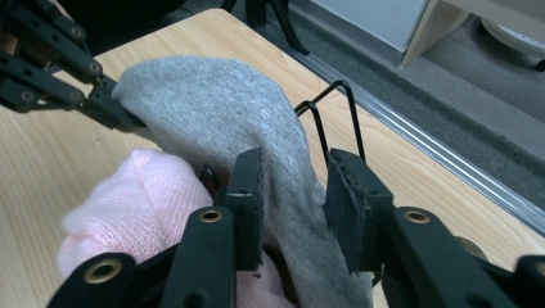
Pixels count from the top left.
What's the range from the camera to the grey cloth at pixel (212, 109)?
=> approx. 141 mm
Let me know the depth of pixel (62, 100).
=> approx. 164 mm
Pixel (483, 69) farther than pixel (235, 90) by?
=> approx. 1175 mm
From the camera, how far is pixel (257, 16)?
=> approx. 1448 mm
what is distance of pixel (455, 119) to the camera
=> approx. 1133 mm
